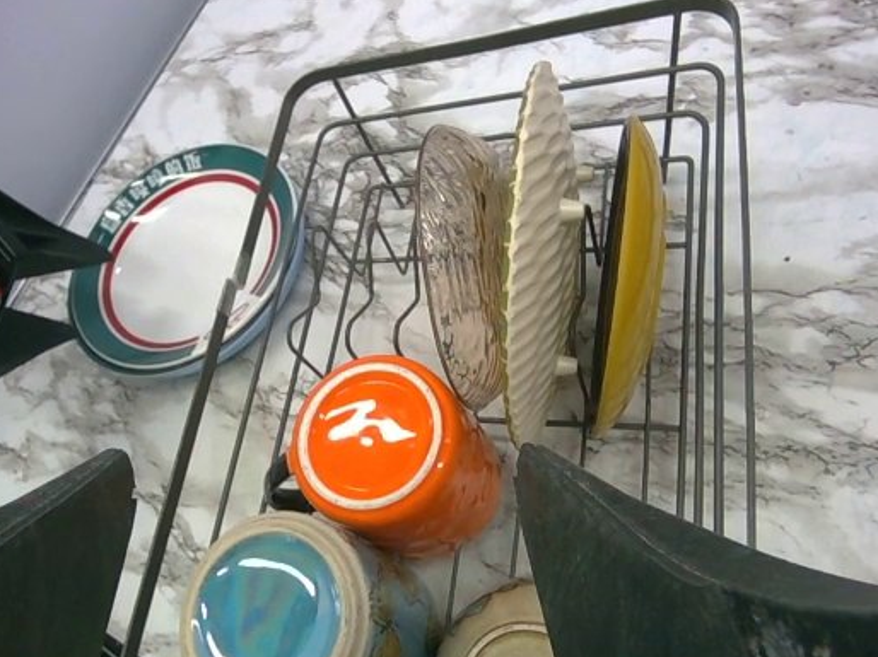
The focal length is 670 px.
> Which side of the image would the small dark-rimmed yellow plate @ [636, 248] move toward on its way to the orange mug @ [388, 456], the left or the right?
Left
> Compared with the blue mug @ [308, 628], is the rack @ [680, 449] on the right or the left in the picture?
Right
> in the picture, is the blue mug @ [308, 628] down or up relative to the rack @ [680, 449]?
Down
